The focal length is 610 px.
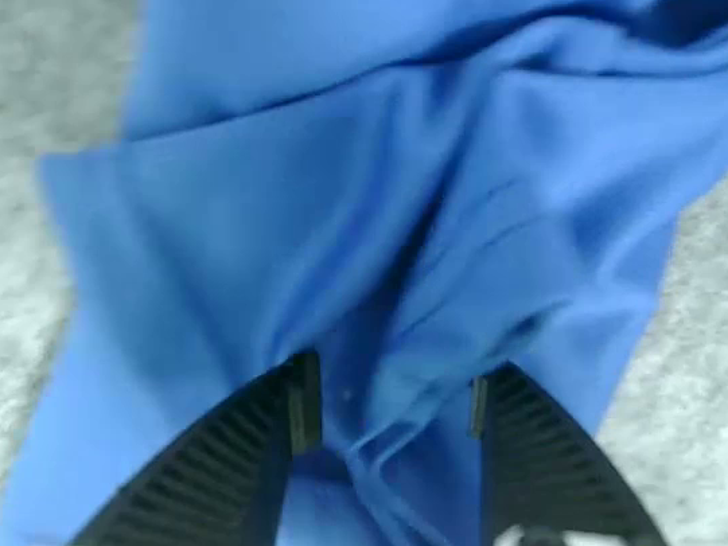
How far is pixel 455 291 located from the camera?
0.11 m

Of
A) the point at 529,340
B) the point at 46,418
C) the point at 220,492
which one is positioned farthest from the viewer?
the point at 46,418

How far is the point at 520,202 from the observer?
0.330ft

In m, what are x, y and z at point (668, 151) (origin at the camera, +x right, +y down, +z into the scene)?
(0.050, -0.020, 0.101)

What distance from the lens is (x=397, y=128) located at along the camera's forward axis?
0.317 ft

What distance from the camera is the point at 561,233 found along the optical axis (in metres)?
0.10

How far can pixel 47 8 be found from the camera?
0.11m

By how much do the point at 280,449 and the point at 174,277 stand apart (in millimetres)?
37

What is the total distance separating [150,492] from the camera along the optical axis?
8.8cm

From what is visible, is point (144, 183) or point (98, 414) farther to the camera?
point (98, 414)

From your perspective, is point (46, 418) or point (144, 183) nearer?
point (144, 183)

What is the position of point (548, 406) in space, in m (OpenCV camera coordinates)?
(0.031, 0.023, 0.104)

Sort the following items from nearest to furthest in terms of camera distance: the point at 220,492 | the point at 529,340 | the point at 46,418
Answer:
the point at 220,492
the point at 529,340
the point at 46,418

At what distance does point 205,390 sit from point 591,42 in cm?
9.5

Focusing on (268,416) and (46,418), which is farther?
(46,418)

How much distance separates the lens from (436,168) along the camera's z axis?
9.9cm

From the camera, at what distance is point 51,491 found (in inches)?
5.78

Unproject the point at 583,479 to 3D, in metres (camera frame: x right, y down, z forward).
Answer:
(0.031, 0.029, 0.086)

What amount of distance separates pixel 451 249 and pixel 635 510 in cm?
4.8

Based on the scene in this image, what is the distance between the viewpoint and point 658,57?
0.314ft

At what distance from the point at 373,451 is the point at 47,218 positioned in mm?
85

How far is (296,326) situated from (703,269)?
0.284ft

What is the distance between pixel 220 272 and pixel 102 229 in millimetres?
22
